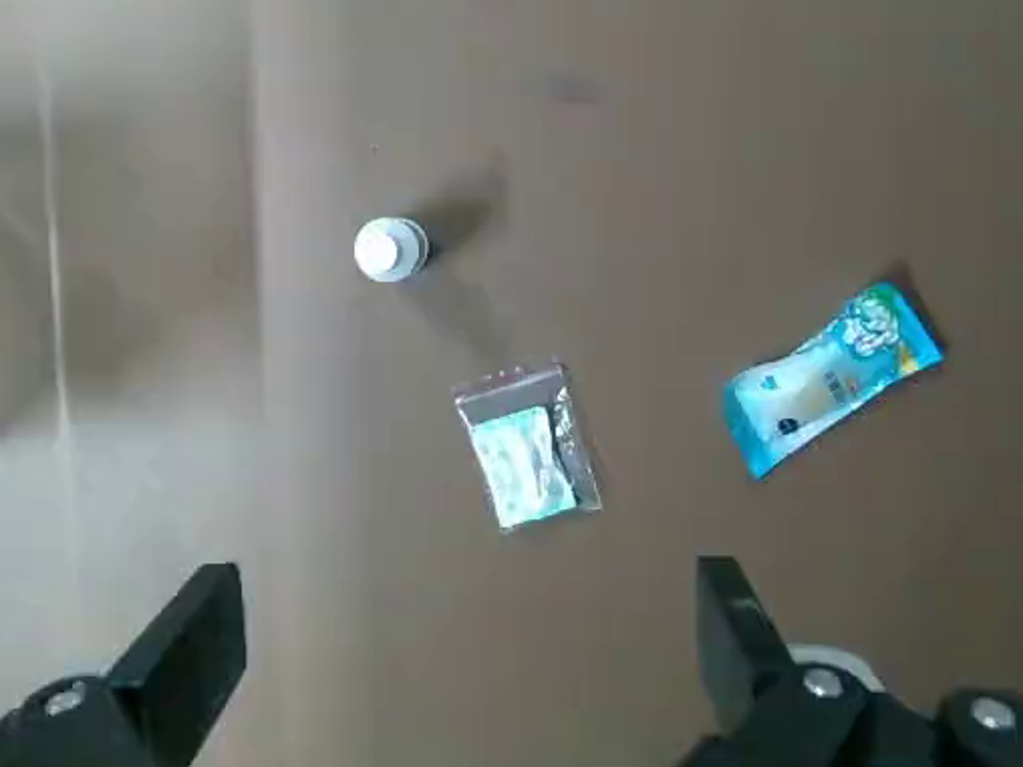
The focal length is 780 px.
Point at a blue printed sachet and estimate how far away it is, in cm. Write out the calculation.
Position in the image: (828, 377)
Opposite edges: (731, 437), (923, 312)
Size in the image = √((923 - 731)² + (437 - 312)²) = 229 px
Real size ≈ 17.6 cm
Depth = focal length × real size / size in the image = 780 × 17.6 / 229 = 59.9 cm
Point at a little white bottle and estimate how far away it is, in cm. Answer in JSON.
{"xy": [389, 252], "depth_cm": 52.2}
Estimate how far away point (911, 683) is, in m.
0.636
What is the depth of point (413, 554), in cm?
63.8
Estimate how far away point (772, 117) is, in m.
0.598
